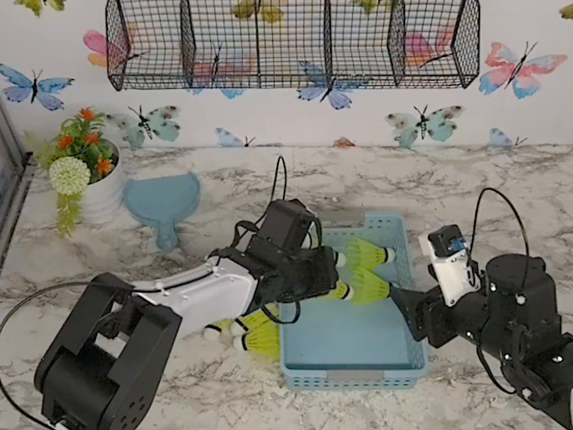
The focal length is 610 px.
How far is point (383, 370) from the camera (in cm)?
85.8
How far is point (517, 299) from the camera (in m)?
0.63
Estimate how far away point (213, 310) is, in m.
0.66
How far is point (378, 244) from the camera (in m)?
1.05
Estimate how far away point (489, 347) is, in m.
0.69
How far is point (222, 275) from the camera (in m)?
0.69
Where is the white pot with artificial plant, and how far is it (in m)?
(81, 164), 1.015 m
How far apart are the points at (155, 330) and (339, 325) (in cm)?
50.3
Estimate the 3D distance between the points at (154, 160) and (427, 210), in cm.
54.4
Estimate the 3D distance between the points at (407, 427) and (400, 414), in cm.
2.0
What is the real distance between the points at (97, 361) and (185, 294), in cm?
10.6
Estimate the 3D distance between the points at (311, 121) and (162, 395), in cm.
58.6
